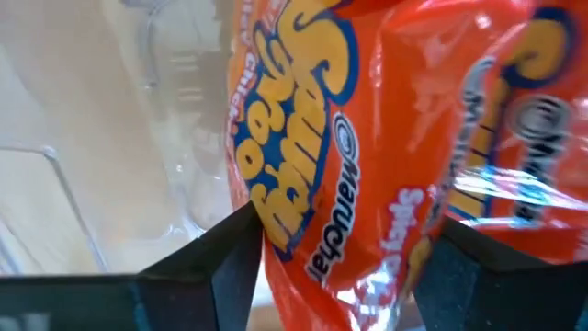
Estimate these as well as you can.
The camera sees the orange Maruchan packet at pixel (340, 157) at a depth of 0.069 metres.
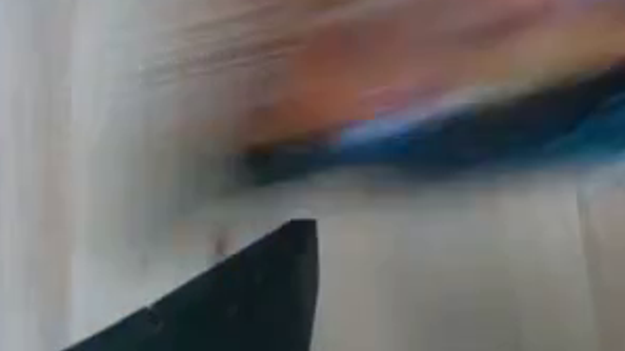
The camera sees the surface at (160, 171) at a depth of 0.132 metres.
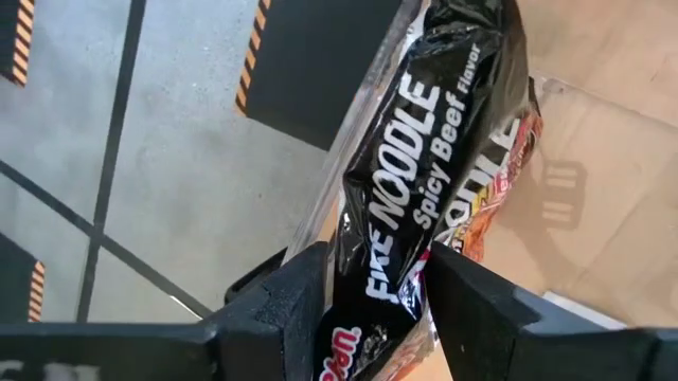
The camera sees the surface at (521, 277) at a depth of 0.173 metres.
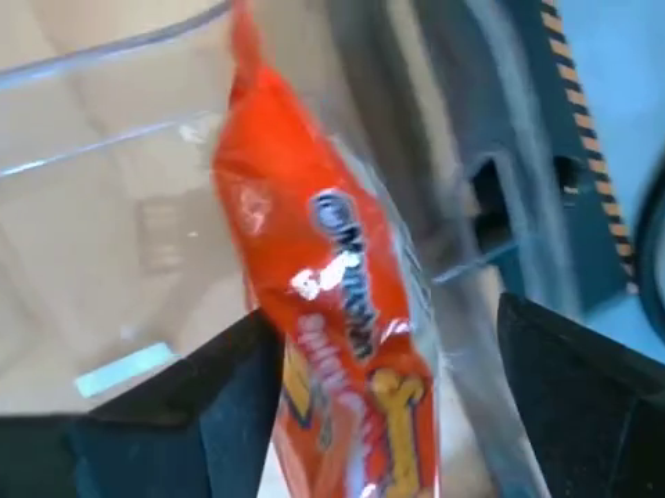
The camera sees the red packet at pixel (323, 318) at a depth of 0.089 metres.
